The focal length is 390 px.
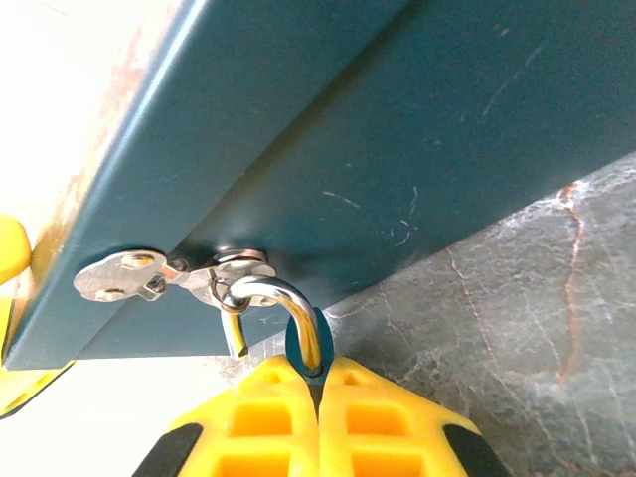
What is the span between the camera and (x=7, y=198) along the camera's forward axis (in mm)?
557

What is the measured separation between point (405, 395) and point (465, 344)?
20 mm

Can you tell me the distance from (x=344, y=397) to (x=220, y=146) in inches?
1.99

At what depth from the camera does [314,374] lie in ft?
0.277

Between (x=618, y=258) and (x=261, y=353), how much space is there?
4.45 inches

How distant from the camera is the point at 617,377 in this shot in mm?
65

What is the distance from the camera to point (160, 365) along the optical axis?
21.6cm

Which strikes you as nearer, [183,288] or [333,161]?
[333,161]

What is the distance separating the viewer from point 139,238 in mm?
68

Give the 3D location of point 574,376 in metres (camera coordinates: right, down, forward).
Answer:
(0.045, 0.025, 0.069)

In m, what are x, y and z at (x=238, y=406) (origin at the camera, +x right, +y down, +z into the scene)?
(-0.015, 0.031, 0.070)

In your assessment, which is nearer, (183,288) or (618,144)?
(618,144)

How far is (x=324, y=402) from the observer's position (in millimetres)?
71

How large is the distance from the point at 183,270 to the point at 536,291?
7.2 cm

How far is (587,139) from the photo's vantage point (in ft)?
0.216

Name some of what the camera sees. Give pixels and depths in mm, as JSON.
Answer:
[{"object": "silver latch", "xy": [200, 279], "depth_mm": 84}, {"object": "padlock", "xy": [299, 318], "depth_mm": 83}]

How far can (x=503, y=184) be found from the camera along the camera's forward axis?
0.243 ft

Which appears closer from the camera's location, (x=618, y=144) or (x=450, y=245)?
(x=618, y=144)
